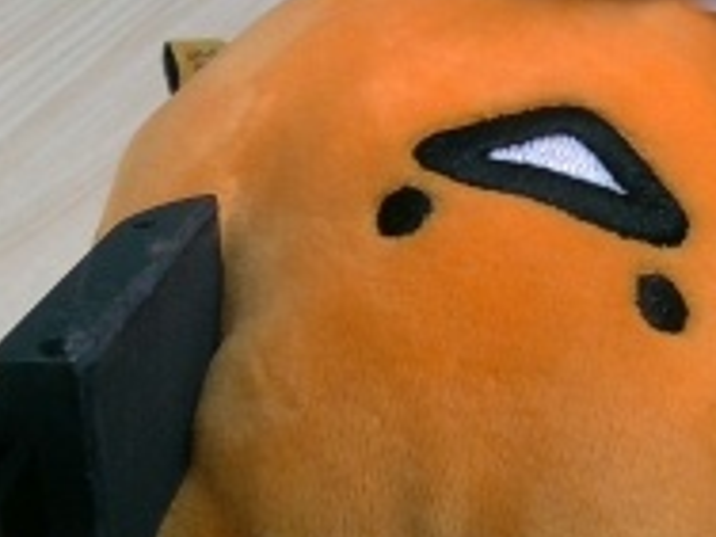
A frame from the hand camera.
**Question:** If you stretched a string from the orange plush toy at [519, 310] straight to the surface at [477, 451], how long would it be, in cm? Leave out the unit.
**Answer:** 1.4

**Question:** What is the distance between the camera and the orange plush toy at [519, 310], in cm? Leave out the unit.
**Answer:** 7.9

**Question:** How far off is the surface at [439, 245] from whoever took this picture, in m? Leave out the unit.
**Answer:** 0.082

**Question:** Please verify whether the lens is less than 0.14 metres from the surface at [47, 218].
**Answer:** No

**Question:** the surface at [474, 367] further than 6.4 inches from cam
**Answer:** No

